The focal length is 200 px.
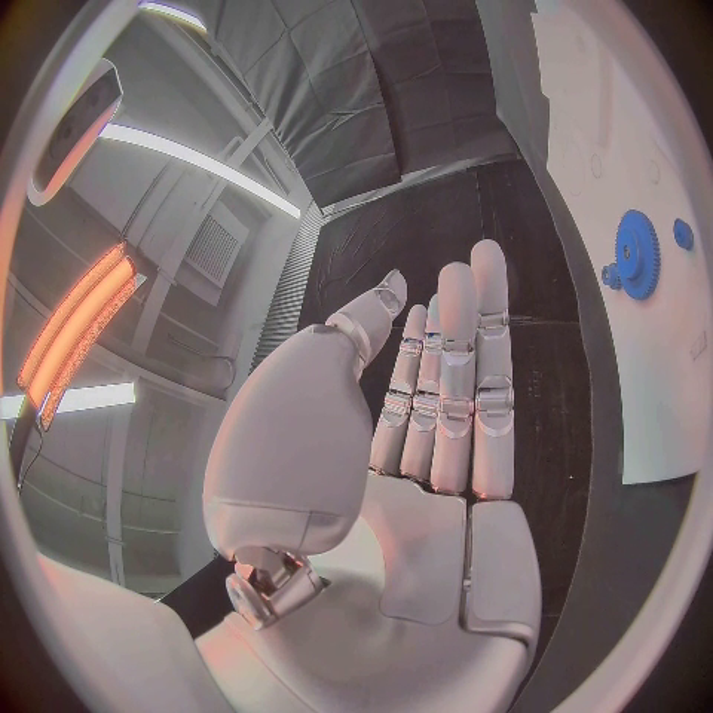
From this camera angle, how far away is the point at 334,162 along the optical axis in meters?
1.081

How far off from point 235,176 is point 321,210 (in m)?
0.738

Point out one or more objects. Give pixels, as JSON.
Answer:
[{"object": "gear", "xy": [635, 253]}]

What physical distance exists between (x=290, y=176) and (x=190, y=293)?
1.677 metres

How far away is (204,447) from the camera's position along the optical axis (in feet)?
4.193

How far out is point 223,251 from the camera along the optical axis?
1.623 meters

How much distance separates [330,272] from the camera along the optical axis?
3.832 feet

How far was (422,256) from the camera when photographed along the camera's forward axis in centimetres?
85.3

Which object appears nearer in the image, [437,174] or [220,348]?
[437,174]

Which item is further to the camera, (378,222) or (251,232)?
(251,232)

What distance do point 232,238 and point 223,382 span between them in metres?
1.215

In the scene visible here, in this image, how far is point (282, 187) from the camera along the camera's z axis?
2068 mm

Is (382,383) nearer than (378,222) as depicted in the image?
Yes

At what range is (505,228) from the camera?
0.661 meters

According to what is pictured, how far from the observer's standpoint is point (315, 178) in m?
1.199

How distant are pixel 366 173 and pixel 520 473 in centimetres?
147.1

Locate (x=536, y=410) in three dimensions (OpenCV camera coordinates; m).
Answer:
(0.579, 0.139, 0.504)

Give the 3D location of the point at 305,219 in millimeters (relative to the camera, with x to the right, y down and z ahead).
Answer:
(-504, -1018, 1649)
